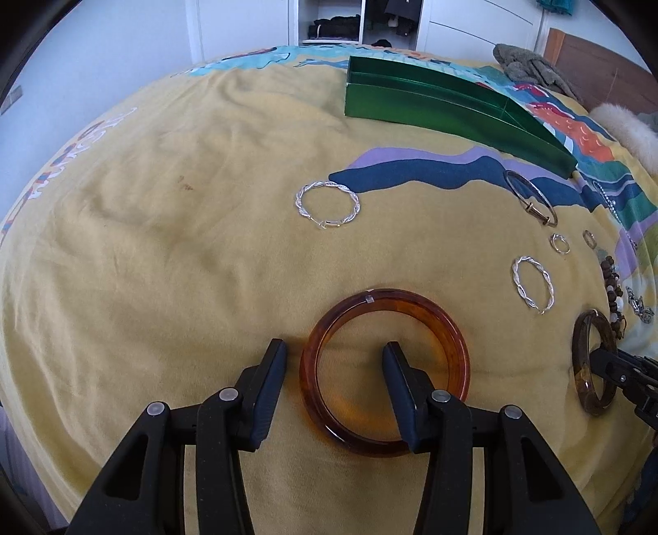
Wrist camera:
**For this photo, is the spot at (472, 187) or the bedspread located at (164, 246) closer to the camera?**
It looks like the bedspread located at (164, 246) is nearer.

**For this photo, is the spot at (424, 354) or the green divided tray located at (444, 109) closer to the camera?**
It looks like the spot at (424, 354) is nearer.

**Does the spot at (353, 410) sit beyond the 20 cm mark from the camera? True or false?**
false

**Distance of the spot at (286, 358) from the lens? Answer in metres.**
0.102 m.

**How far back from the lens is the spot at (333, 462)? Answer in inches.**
About 3.1 in from the camera.

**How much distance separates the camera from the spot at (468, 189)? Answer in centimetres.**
Roughly 15.7 cm from the viewpoint.

